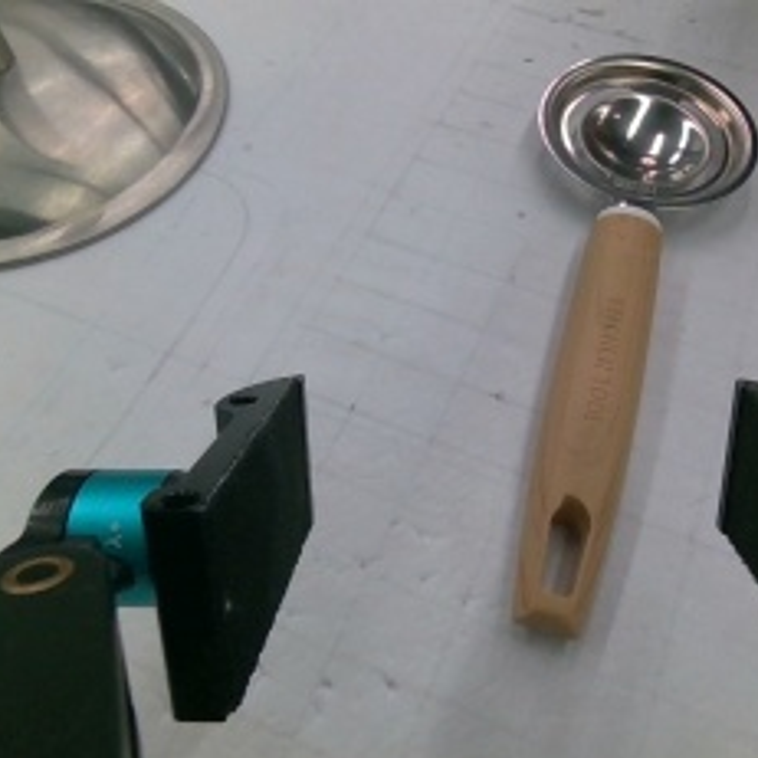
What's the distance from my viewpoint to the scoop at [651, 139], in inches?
10 in.
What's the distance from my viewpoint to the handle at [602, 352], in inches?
7 in.
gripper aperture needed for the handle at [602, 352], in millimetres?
22 mm.
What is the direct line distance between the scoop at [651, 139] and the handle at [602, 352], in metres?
0.10 m.
